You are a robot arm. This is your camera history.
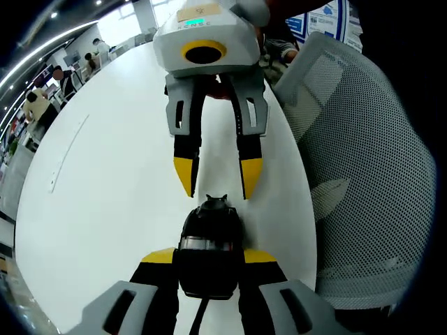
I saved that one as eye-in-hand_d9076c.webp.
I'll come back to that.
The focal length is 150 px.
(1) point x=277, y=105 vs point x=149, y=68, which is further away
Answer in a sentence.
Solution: Measured from the camera, the farther of point x=277, y=105 and point x=149, y=68 is point x=149, y=68.
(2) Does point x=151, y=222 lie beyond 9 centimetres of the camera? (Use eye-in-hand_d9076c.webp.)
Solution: yes
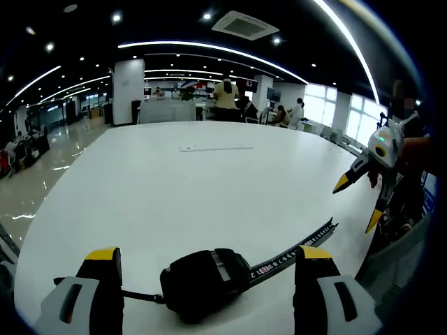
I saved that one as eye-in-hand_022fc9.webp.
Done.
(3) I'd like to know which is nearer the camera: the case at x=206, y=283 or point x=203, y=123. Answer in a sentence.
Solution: Measured from the camera, the closer of the case at x=206, y=283 and point x=203, y=123 is the case at x=206, y=283.
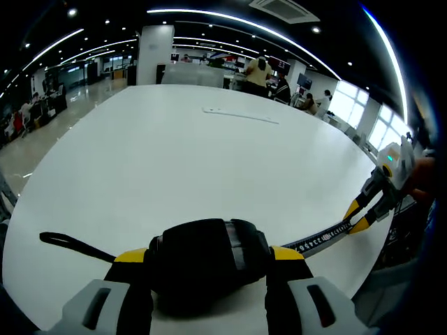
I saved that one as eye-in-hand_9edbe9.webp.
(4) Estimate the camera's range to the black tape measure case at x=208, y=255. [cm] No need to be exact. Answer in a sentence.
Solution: The black tape measure case at x=208, y=255 lies at roughly 7 centimetres from the camera.
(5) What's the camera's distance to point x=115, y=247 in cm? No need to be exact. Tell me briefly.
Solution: The camera depth at point x=115, y=247 is 12 centimetres.
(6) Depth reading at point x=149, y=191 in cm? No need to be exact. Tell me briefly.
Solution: The depth of point x=149, y=191 is 18 centimetres.
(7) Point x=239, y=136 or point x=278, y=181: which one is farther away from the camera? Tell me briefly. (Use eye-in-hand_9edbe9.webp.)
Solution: For point x=239, y=136 versus point x=278, y=181, the deeper object is point x=239, y=136.
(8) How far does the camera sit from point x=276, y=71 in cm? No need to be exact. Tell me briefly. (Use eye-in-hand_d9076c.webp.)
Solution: The camera sees point x=276, y=71 at a depth of 141 centimetres.
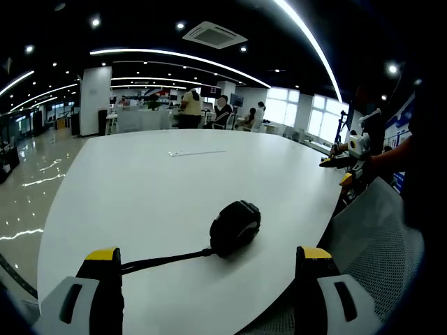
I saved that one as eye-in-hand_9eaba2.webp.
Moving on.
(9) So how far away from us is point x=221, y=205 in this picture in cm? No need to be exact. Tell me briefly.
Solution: The depth of point x=221, y=205 is 35 centimetres.
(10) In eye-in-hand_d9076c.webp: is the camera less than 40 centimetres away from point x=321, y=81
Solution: yes
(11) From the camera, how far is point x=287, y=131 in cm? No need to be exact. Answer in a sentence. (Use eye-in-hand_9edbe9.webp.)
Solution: The distance from the camera to point x=287, y=131 comes out to 44 centimetres.
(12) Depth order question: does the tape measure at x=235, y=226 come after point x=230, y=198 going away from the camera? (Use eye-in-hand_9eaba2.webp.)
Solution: no
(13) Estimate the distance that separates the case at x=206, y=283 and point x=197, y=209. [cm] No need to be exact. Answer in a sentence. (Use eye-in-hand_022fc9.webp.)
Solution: In the real scene, the case at x=206, y=283 and point x=197, y=209 are separated by 18 centimetres, point to point.
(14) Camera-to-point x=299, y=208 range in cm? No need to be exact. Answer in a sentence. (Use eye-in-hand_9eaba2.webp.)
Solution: From where the picture was taken, point x=299, y=208 is about 37 centimetres away.
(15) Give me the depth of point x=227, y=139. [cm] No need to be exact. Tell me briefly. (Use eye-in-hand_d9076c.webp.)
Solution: In camera coordinates, point x=227, y=139 has a depth of 23 centimetres.
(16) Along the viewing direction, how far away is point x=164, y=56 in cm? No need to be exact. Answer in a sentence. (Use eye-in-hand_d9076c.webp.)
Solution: Relative to the camera, point x=164, y=56 sits at a depth of 6 centimetres.
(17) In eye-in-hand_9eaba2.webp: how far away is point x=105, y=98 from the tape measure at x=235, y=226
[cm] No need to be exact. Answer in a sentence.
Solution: A string stretched from the tape measure at x=235, y=226 to point x=105, y=98 would measure 535 centimetres.
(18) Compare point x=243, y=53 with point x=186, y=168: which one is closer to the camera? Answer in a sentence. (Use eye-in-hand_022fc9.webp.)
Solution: Between point x=243, y=53 and point x=186, y=168, the one closer to the camera is point x=186, y=168.
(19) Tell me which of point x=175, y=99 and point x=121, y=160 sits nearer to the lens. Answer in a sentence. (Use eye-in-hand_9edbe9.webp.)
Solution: Out of point x=175, y=99 and point x=121, y=160, closest to the camera is point x=121, y=160.
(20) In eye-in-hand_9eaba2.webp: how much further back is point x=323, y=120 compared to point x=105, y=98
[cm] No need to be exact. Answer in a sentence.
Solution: Along the optical axis, point x=323, y=120 is offset behind point x=105, y=98 by 95 centimetres.
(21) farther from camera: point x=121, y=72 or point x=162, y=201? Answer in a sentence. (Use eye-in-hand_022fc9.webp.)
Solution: Comparing point x=121, y=72 with point x=162, y=201, the object at greater depth is point x=121, y=72.
